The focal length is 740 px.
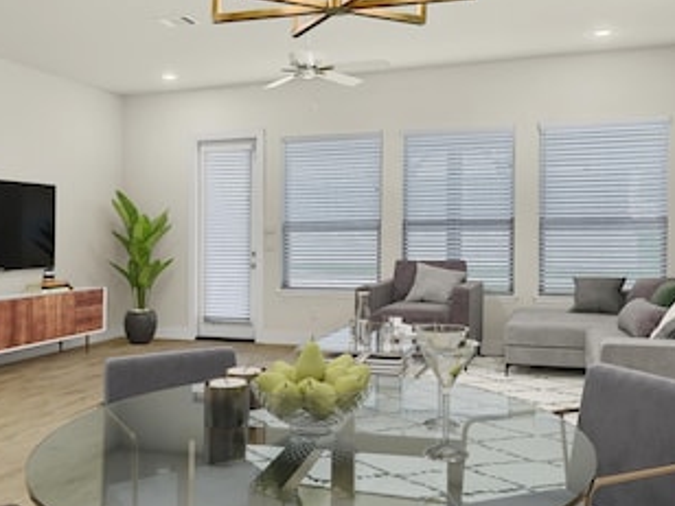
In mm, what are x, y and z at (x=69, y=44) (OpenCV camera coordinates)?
(-2245, -1738, 5959)

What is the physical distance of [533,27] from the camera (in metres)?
5.71

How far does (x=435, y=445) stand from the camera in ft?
5.39

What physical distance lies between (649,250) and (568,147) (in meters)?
1.13

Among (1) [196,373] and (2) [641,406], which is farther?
(1) [196,373]

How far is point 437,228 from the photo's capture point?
713cm

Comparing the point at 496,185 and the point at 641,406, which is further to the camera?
the point at 496,185

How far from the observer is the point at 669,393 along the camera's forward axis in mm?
1841

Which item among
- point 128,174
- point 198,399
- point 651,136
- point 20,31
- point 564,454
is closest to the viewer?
point 564,454

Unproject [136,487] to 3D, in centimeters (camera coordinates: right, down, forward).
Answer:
(-36, 42, 133)

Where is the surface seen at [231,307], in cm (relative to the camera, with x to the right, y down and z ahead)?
(-115, 58, 788)

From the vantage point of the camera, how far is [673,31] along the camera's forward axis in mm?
5939

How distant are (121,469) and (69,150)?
636 centimetres

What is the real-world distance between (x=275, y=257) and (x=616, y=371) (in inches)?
228

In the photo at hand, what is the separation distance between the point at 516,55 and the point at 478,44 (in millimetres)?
613

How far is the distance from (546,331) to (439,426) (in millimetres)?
4206

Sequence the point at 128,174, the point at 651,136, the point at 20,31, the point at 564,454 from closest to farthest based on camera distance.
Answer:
the point at 564,454, the point at 20,31, the point at 651,136, the point at 128,174

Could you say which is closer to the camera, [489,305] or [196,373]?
[196,373]

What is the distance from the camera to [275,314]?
7643 mm

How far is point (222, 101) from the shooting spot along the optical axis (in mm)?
7716

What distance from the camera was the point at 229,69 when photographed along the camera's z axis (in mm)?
6894

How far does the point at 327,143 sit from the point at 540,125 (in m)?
2.04

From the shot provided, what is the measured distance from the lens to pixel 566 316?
20.2 ft
